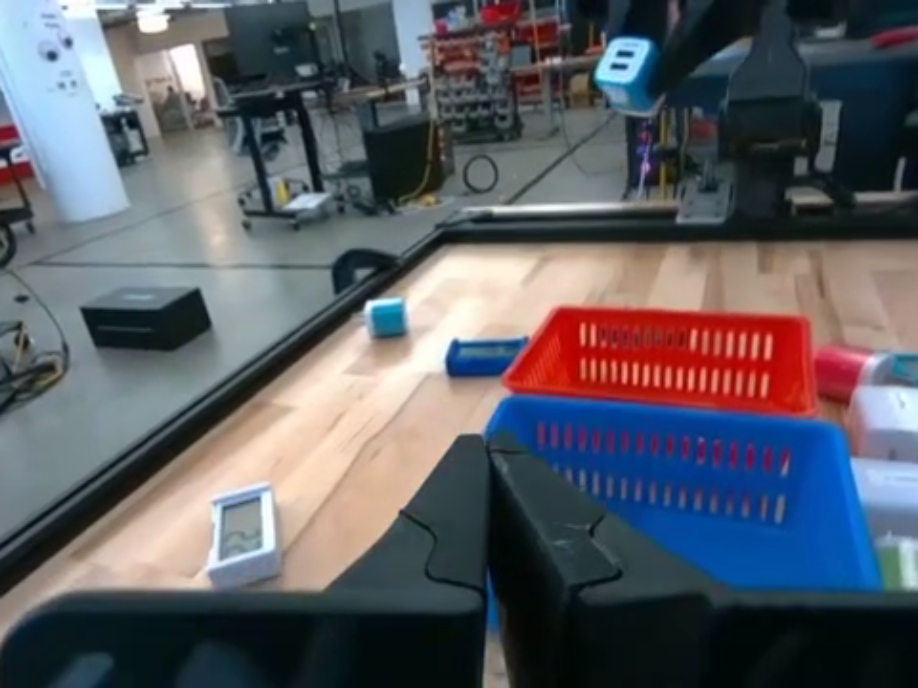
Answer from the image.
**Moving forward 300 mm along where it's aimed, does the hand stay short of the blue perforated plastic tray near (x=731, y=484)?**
No

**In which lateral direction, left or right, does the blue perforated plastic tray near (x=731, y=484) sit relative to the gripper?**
Right for the blue perforated plastic tray near (x=731, y=484).

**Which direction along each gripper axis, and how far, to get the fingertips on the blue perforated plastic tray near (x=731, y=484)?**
Shift 134 mm right, 105 mm down and 158 mm forward.

